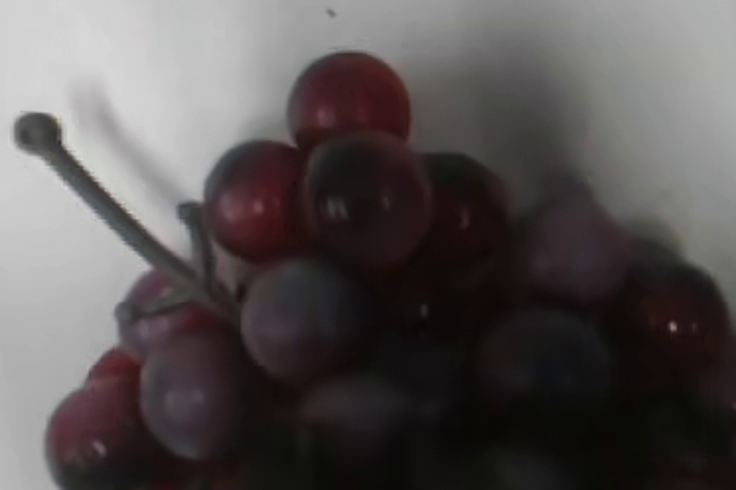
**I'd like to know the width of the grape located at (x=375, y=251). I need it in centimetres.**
1.7 cm.

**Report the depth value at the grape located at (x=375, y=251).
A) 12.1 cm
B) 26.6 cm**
A

